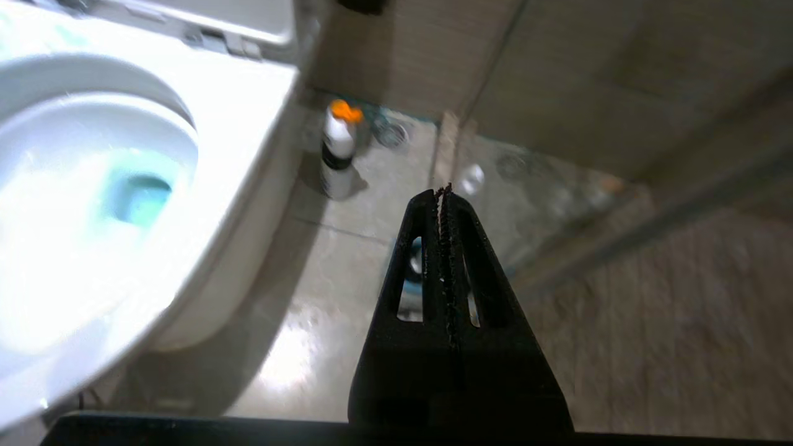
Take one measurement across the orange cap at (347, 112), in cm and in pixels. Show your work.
Real size ~ 5.9 cm
Edges: (330, 105), (361, 118)
Size in the image = sqrt((361 - 330)**2 + (118 - 105)**2) = 34 px
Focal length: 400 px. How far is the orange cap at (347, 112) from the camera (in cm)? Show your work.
Distance = focal length * real size / size in the image = 400 * 5.9 / 34 = 69.4 cm
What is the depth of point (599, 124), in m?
0.92
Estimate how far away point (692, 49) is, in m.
0.72
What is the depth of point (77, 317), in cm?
47.0
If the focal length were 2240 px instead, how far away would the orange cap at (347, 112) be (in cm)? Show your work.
Distance = focal length * real size / size in the image = 2240 * 5.9 / 34 = 388.7 cm
